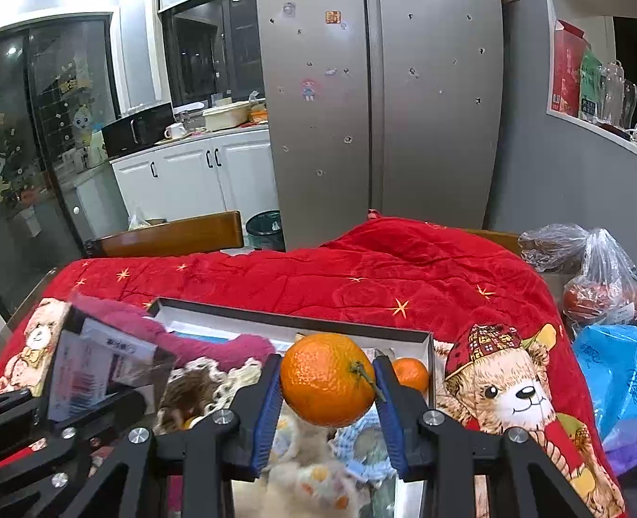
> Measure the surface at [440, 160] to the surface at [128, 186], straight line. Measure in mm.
1929
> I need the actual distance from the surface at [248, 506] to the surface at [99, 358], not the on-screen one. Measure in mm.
116
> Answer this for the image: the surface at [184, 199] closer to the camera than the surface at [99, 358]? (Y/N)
N.
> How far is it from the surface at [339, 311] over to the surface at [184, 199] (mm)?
1701
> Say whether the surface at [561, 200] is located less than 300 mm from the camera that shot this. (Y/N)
N.
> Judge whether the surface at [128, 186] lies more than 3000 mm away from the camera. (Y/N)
N.
